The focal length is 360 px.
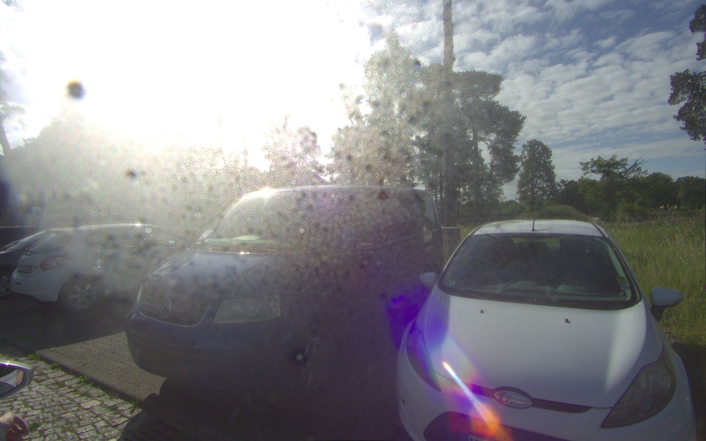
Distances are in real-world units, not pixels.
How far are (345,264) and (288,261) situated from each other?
0.68 metres

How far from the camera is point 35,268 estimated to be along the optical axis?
20.0 feet

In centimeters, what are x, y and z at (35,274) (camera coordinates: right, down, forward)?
(-538, 77, 610)

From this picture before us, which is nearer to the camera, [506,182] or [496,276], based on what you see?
[496,276]

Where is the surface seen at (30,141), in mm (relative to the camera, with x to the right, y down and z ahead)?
(-20754, -5327, 23216)

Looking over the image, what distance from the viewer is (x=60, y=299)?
6078 millimetres

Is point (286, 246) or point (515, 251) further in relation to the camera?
point (515, 251)

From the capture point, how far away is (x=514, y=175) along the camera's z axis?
143 feet

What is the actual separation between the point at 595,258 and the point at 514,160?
43.1 m

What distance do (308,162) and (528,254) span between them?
199ft

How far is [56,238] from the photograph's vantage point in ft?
22.6

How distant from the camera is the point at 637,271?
8.42 ft

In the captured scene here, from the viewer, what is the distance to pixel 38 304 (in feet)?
22.8

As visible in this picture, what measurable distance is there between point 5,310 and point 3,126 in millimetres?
37507

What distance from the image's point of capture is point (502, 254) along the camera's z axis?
4040 millimetres

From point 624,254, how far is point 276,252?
9.05 feet

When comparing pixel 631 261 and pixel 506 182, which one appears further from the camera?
pixel 506 182

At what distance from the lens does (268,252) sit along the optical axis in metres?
3.21

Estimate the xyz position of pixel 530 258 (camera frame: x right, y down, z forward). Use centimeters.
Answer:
(223, 37, 455)

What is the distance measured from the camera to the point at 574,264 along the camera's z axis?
3.66 metres

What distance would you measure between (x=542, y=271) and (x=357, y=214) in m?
2.36

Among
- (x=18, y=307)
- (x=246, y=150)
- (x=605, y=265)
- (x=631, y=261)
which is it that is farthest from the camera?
(x=246, y=150)

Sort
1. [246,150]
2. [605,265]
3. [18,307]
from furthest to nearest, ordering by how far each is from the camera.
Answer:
[246,150]
[18,307]
[605,265]
